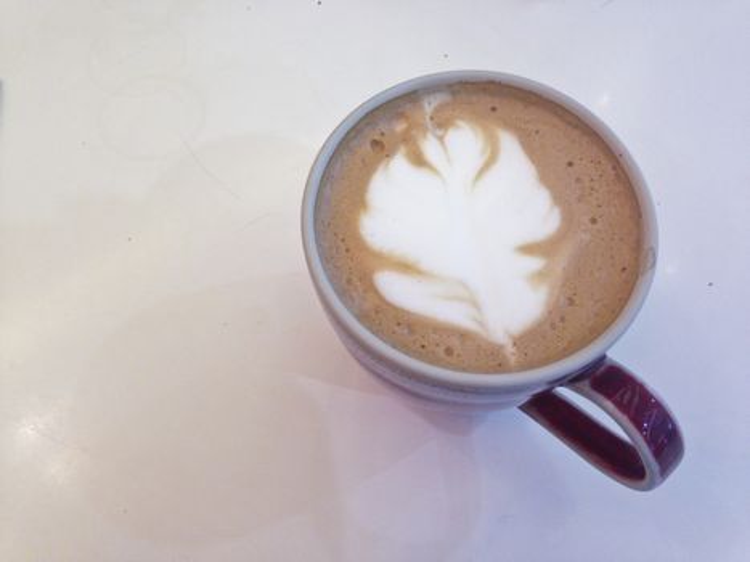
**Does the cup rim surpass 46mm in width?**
yes

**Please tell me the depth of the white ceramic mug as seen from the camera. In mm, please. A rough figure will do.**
272mm

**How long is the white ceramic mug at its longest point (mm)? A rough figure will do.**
127mm

